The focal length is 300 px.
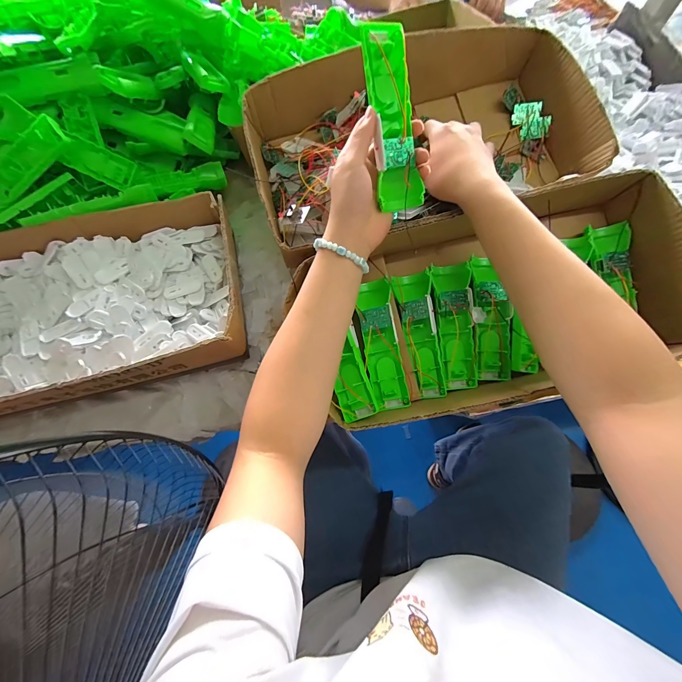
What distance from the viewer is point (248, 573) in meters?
0.198

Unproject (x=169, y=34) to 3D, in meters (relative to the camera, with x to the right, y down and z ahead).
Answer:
(-0.261, -0.467, 0.458)

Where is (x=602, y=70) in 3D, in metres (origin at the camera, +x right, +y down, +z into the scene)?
(0.508, -0.526, 0.586)

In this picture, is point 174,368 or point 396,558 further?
point 396,558

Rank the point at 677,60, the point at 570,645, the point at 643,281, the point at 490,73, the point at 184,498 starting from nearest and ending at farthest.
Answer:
the point at 570,645 → the point at 184,498 → the point at 643,281 → the point at 490,73 → the point at 677,60

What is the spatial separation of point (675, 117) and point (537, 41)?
1.151 ft

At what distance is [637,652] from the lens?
20.2cm

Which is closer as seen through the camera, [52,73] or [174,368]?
[174,368]

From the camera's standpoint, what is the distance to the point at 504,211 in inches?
11.18

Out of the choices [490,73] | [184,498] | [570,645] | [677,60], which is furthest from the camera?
[677,60]

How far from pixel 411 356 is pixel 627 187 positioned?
0.321 m

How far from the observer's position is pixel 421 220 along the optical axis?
0.348 metres

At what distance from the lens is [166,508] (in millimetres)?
324

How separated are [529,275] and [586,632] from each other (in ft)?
0.938

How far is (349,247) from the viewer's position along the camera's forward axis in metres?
0.309

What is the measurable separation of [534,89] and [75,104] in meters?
0.662

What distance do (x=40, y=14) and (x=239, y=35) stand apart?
0.987 feet

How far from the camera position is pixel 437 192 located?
13.45 inches

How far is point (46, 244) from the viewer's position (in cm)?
40.5

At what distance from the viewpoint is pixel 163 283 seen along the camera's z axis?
40.2 centimetres

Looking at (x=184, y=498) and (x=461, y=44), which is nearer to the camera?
(x=184, y=498)

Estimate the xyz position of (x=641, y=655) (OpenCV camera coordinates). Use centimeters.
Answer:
(19.9, 20.8, 19.9)
